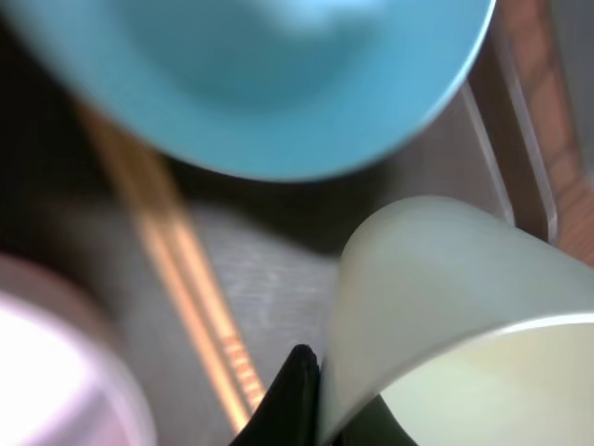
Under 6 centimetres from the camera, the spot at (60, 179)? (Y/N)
N.
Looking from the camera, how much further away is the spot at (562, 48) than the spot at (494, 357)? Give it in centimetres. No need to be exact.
5 centimetres.
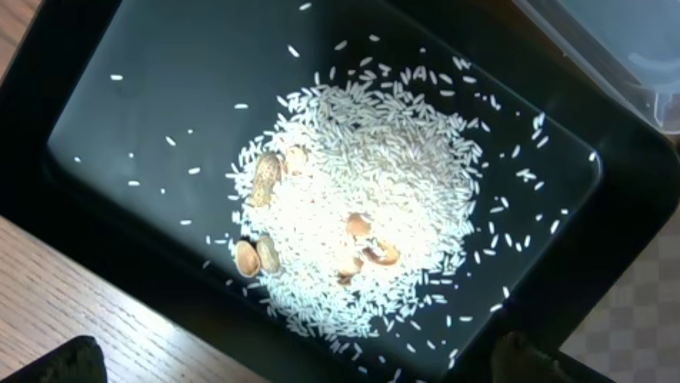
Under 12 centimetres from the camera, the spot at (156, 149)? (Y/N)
N.
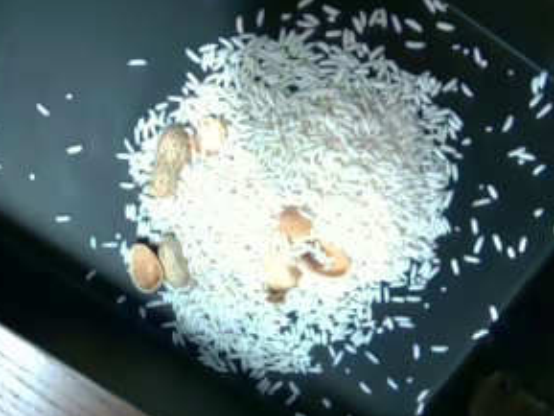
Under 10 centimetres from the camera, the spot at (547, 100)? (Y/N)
N.
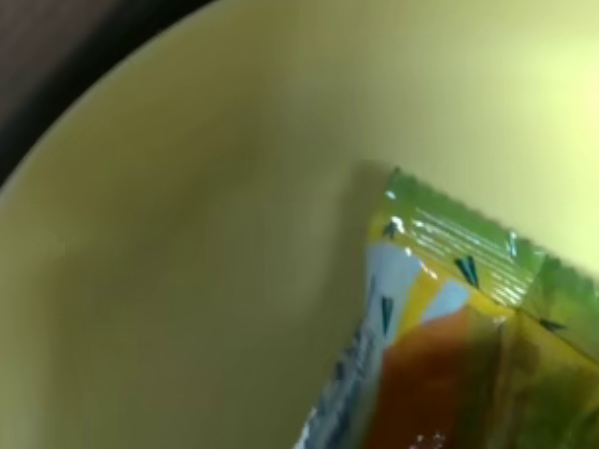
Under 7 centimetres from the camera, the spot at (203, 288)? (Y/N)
N.
